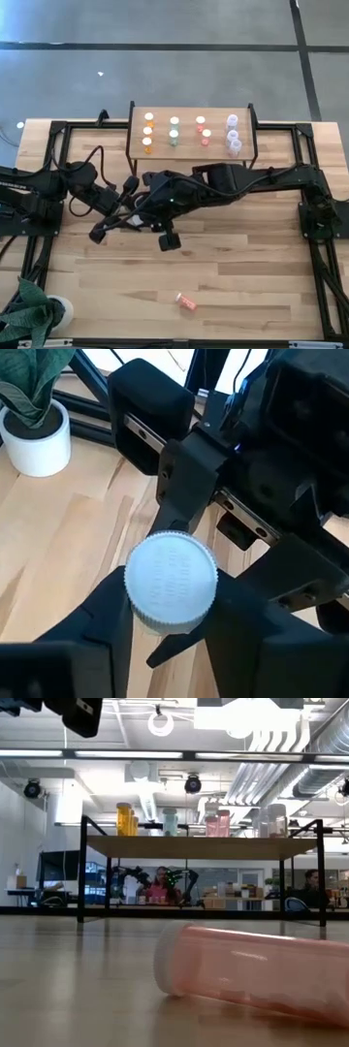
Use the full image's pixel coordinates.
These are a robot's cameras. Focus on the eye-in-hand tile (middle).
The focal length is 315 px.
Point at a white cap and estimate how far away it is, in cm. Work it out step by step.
Pixel: (172, 580)
Edges: (171, 530), (171, 634)
Size in pixels = 634 − 530 = 104 px
Actual size ≈ 2.9 cm
Depth = focal length × actual size / size in pixels = 315 × 2.9 / 104 = 8.8 cm
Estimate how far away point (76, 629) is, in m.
0.06
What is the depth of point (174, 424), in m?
0.15
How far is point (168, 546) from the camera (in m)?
0.09
